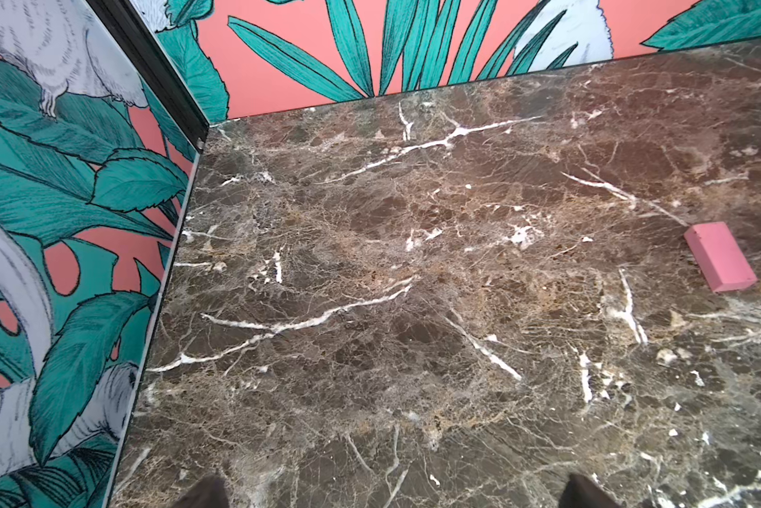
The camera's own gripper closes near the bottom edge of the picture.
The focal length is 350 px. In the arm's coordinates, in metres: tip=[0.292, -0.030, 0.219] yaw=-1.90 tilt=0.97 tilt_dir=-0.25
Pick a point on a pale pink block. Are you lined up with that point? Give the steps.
Pale pink block: at (725, 266)
Going straight down, the gripper lands at: (422, 498)
Error right in the picture: about 0.278 m
Error up in the picture: about 0.167 m
Picture right, in the arm's axes = (cos(yaw), sin(yaw)) = (cos(-1.90), sin(-1.90)) = (-0.323, -0.946)
Picture up, in the arm's axes = (-sin(yaw), cos(yaw)) = (0.946, -0.323)
Move = error right * picture right + error up * picture up = 0.278 * (-0.323, -0.946) + 0.167 * (0.946, -0.323) = (0.068, -0.317) m
New position = tip + move = (0.292, -0.030) + (0.068, -0.317) = (0.360, -0.347) m
Length of the move = sqrt(0.068^2 + (-0.317)^2) = 0.324 m
Lined up (within 0.02 m)? 0.324 >= 0.02, so no
